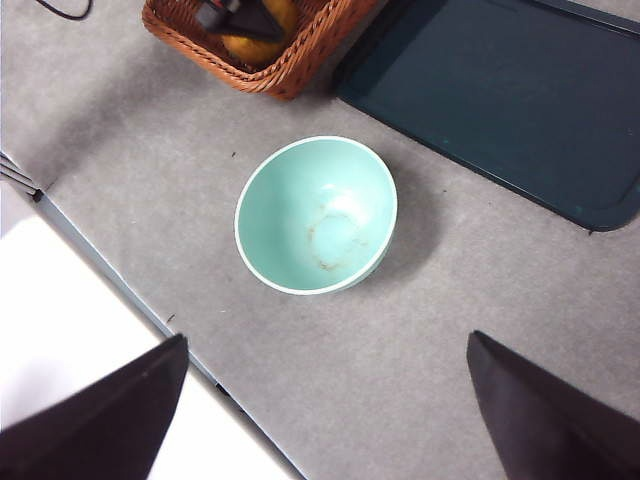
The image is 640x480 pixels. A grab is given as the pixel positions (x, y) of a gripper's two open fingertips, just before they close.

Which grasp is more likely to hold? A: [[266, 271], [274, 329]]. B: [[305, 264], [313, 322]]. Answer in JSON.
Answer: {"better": "B", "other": "finger_hits_object"}

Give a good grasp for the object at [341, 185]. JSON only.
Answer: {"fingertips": [[333, 221], [431, 201]]}

